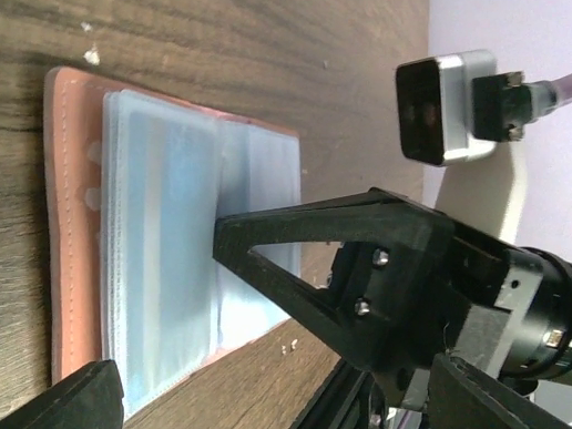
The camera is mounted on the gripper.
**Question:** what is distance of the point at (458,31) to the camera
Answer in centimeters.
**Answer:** 68.9 cm

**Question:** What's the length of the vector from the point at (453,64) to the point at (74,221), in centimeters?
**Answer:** 13.8 cm

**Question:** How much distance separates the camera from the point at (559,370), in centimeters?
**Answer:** 18.1 cm

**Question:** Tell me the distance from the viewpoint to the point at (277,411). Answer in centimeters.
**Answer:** 24.9 cm

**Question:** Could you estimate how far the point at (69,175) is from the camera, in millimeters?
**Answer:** 111 mm

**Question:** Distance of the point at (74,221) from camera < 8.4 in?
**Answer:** yes

